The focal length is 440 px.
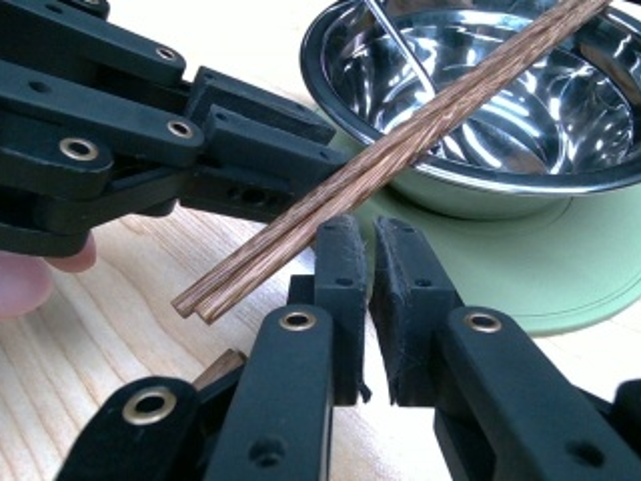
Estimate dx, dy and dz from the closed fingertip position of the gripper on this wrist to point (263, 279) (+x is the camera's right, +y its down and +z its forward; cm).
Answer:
(-2.3, 0.2, -1.8)

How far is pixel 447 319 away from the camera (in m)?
0.073

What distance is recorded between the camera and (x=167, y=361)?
140 mm

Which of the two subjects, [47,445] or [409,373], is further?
[47,445]

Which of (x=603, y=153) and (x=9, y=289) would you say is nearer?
(x=9, y=289)

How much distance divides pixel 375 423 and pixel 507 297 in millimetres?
62

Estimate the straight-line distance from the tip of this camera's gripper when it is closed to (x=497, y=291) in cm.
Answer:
6.3

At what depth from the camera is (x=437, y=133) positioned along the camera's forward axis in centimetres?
12.2

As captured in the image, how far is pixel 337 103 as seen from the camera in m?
0.137

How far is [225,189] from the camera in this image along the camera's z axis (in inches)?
3.58

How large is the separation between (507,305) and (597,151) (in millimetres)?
71

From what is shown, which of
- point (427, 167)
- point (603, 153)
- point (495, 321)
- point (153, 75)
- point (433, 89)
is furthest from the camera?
point (433, 89)

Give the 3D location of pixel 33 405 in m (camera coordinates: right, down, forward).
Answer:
(-0.087, 0.050, 0.133)

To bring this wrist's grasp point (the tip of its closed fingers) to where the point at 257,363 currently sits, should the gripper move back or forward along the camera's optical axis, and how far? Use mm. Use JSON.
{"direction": "back", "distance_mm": 48}

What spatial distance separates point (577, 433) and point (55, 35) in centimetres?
11.0

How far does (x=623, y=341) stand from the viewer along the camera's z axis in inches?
5.55

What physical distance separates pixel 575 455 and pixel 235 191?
7.4 cm

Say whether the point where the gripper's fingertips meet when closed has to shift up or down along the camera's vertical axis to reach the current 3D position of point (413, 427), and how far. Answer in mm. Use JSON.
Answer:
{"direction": "down", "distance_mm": 48}

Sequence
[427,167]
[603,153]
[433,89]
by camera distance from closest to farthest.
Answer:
[427,167], [603,153], [433,89]

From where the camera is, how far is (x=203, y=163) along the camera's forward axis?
88 millimetres

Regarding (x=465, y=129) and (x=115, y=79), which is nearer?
(x=115, y=79)

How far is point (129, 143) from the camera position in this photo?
70mm

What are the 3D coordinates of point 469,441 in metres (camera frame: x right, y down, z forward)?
(0.024, 0.032, 0.069)

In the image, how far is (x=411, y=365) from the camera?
0.081 metres

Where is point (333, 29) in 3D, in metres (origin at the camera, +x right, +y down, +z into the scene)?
(0.005, -0.083, 0.170)

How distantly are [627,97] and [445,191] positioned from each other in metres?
0.088
